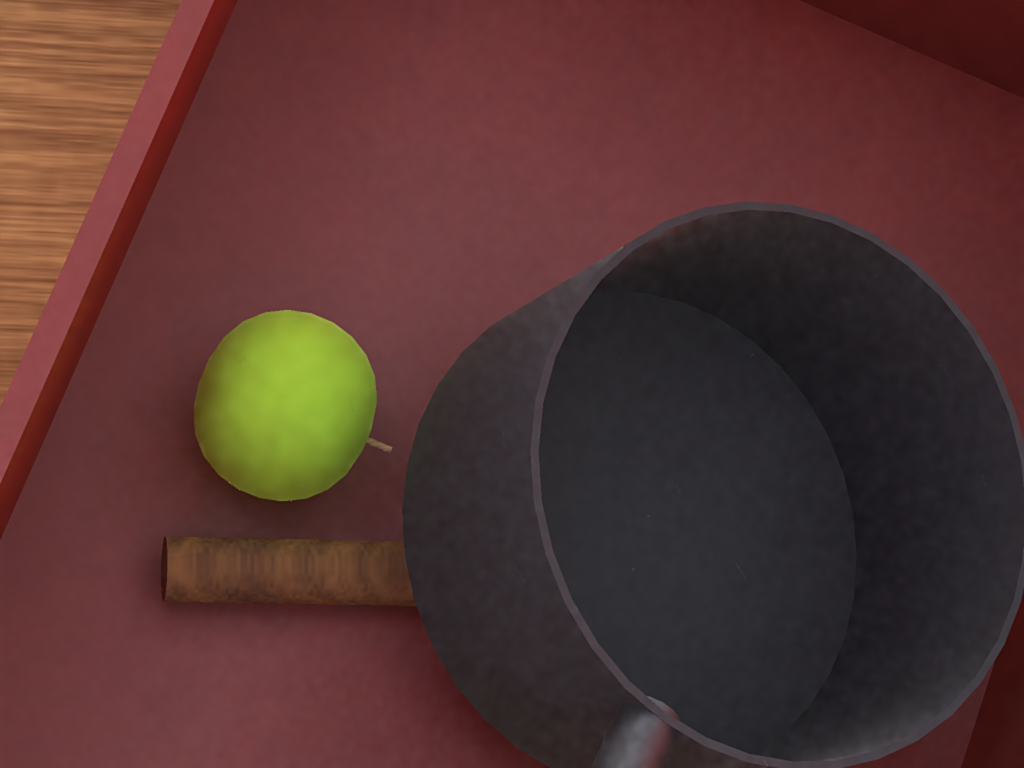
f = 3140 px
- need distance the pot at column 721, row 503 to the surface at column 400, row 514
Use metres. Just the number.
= 0.12
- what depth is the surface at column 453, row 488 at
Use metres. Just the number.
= 1.10
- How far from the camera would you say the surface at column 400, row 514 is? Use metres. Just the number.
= 1.22
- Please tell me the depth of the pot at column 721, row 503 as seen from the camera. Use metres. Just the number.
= 1.20
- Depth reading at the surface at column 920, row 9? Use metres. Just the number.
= 1.29
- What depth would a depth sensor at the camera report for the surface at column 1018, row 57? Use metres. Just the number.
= 1.29
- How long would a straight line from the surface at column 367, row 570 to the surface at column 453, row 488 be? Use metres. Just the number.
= 0.09
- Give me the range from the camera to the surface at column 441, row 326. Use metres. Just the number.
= 1.24
